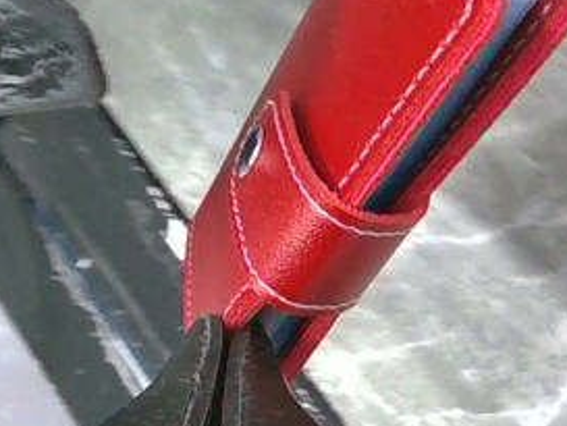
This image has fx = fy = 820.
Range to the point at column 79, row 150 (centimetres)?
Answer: 34.8
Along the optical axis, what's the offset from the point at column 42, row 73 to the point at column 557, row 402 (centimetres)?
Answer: 12.3
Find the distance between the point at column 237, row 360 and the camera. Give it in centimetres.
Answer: 11.9
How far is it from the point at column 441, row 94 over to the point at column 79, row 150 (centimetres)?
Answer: 26.5
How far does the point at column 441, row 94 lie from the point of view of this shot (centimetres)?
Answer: 10.7
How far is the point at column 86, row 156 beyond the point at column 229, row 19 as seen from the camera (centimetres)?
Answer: 5.2
